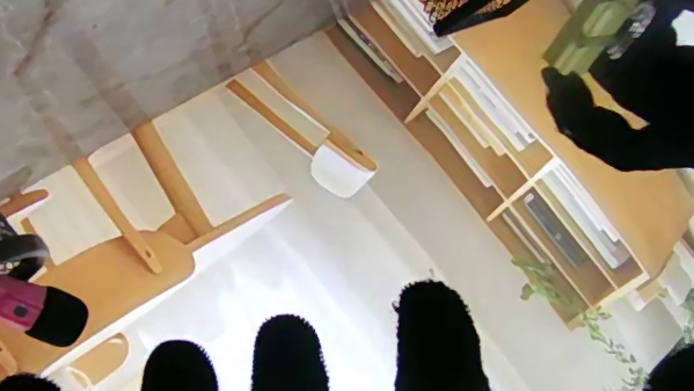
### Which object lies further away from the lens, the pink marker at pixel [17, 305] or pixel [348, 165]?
pixel [348, 165]

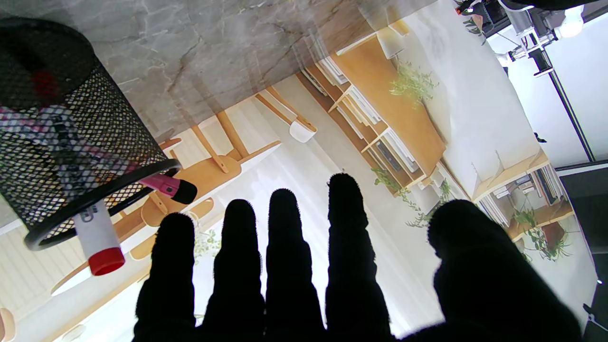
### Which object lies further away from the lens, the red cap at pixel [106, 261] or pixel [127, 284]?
pixel [127, 284]

